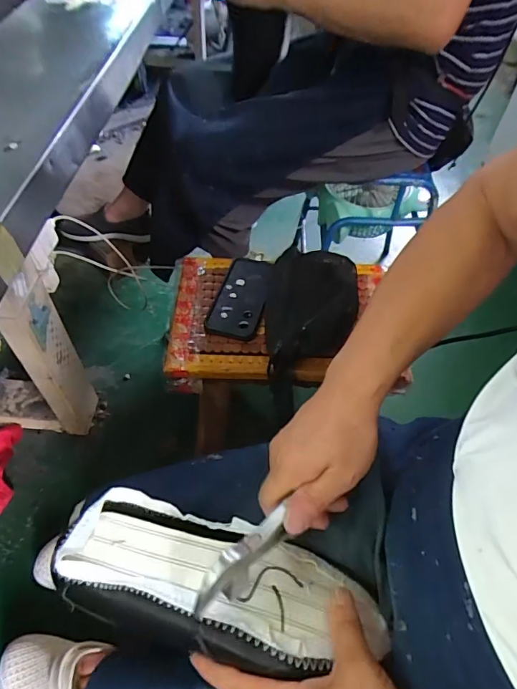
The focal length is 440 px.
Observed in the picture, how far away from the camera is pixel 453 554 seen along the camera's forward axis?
26.9cm

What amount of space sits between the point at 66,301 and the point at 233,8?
90.9 cm

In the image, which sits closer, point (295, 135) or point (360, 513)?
point (360, 513)

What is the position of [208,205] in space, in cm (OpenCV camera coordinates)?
(-10.8, -30.0, 96.2)

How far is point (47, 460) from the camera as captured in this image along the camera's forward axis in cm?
104.6

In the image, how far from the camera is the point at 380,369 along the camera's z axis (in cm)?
35.3

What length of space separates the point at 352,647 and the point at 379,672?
0.022m

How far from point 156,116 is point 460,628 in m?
1.098

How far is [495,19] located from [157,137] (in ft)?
2.396

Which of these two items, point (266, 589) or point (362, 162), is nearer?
point (266, 589)

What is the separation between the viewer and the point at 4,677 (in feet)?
2.387

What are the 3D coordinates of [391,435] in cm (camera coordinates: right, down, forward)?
(13.6, 9.3, 45.3)

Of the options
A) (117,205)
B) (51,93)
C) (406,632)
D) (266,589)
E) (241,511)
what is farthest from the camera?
(117,205)

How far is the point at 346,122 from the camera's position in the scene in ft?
2.857

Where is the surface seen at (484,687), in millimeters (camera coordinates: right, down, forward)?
(121, 183, 237)

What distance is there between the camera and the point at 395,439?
17.54 inches

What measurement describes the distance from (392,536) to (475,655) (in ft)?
0.398

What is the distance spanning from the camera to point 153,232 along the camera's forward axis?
1.382 metres

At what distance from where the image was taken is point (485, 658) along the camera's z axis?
238 millimetres

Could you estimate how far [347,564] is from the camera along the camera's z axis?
38.6 cm

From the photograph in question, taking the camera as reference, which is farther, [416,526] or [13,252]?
[13,252]

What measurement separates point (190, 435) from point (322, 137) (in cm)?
75.7

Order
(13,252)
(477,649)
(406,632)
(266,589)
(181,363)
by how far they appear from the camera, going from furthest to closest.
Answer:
(181,363), (13,252), (266,589), (406,632), (477,649)
